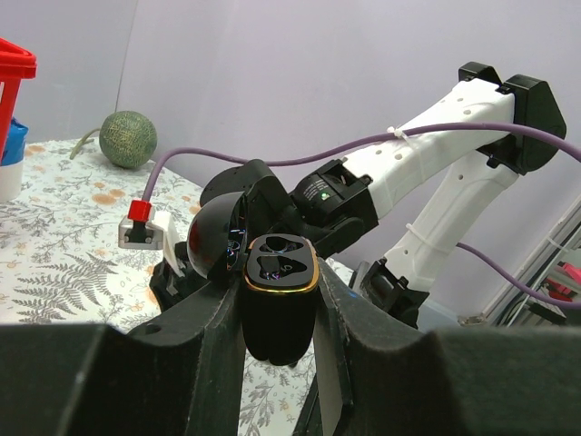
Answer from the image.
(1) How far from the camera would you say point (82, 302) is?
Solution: 0.44 m
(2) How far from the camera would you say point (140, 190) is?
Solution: 0.73 m
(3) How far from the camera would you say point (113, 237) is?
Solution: 0.57 m
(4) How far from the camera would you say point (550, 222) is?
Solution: 0.68 m
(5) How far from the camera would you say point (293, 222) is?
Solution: 0.34 m
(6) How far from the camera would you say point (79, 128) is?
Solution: 0.86 m
